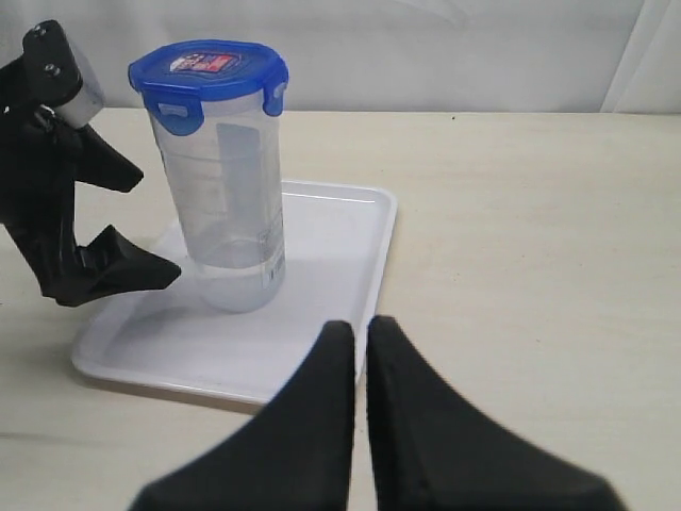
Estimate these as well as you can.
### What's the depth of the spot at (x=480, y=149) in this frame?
The spot at (x=480, y=149) sits 24.1 inches from the camera.

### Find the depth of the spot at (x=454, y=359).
In this image, the depth of the spot at (x=454, y=359) is roughly 14.0 inches.

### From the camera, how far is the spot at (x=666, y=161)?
From where the picture was taken, the spot at (x=666, y=161) is about 23.2 inches away.

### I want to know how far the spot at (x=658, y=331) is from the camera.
The distance between the lens and the spot at (x=658, y=331) is 14.9 inches.

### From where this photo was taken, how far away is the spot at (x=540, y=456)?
From where the picture was taken, the spot at (x=540, y=456) is about 2.5 inches away.

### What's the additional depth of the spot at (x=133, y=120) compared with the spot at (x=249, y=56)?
Along the viewing axis, the spot at (x=133, y=120) lies beyond the spot at (x=249, y=56) by 14.5 inches.

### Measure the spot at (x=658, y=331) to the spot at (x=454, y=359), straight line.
The spot at (x=658, y=331) and the spot at (x=454, y=359) sit about 6.0 inches from each other.

